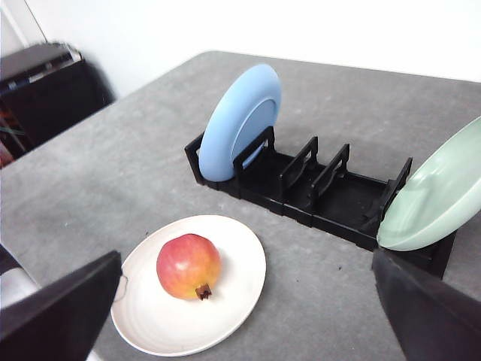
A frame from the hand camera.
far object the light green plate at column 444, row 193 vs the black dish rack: The black dish rack.
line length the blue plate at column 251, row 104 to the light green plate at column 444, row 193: 27 cm.
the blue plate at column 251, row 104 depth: 47 cm.
